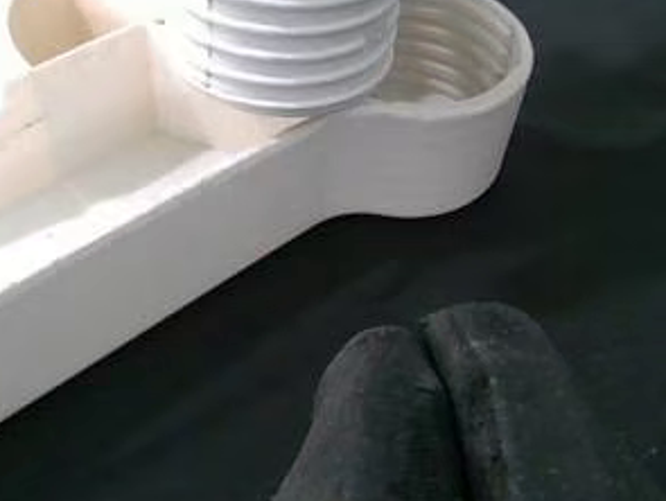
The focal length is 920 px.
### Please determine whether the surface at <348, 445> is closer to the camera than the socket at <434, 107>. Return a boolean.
True

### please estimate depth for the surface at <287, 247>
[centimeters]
25.4 cm.

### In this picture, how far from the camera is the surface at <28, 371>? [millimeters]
208 mm.

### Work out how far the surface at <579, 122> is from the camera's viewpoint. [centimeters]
30.2 cm.

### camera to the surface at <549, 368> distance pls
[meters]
0.079 m.

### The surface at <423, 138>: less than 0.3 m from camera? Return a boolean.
True

